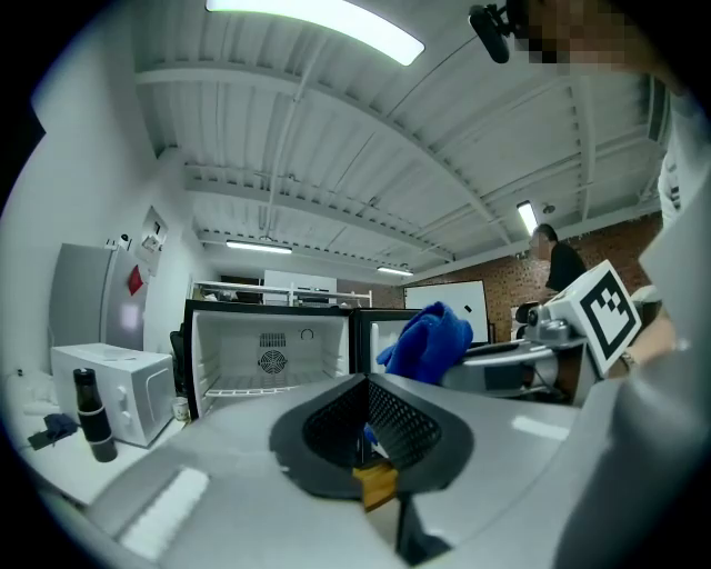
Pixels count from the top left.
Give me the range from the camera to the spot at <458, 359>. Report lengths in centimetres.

I'd estimate 12 centimetres.

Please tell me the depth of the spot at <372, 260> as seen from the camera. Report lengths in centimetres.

450 centimetres, roughly.

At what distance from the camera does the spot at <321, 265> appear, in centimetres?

The spot at <321, 265> sits about 420 centimetres away.

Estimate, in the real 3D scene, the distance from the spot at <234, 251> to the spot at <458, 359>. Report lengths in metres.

4.46 metres or so.

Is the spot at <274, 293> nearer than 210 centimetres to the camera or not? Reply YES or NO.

NO

